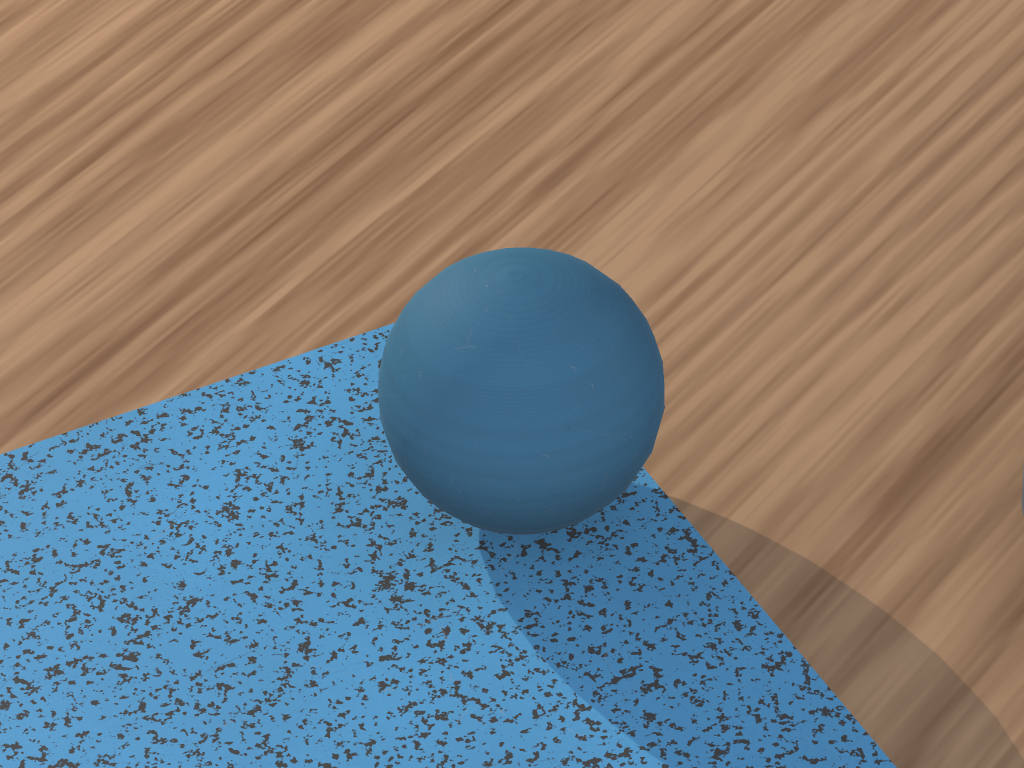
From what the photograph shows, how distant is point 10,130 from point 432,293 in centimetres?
17.9

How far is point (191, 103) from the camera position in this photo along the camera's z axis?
87.1 centimetres

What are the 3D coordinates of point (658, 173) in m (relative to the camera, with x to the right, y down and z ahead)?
(0.033, -0.048, 0.841)

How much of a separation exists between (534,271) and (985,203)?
0.489ft

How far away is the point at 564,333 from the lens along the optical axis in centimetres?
71.0

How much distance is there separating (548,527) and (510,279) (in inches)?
1.97

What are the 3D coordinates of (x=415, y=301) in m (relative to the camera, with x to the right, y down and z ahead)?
(-0.019, -0.016, 0.727)

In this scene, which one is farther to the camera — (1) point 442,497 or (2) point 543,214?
(2) point 543,214

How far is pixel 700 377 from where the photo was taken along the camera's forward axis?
78.3cm

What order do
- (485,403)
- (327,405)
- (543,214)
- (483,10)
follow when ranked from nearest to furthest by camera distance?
1. (485,403)
2. (327,405)
3. (543,214)
4. (483,10)

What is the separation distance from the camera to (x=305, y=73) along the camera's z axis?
2.884ft

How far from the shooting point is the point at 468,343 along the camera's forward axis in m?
0.71

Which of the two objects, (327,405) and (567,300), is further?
(327,405)

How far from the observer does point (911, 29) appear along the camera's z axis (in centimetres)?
88.3

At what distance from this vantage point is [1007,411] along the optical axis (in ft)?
2.52

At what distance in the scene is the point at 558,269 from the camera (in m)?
0.72

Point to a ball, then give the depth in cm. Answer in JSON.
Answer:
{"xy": [521, 390], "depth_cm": 70.7}

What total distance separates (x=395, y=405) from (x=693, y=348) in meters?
0.09
